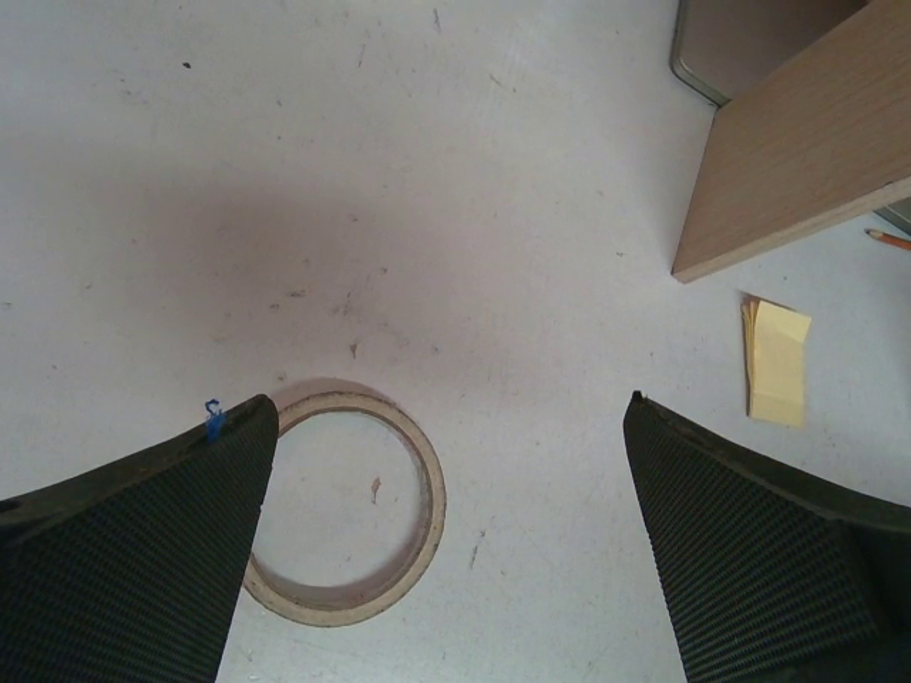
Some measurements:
Under 5 cm from my fingertips to the tape roll? Answer yes or no.
no
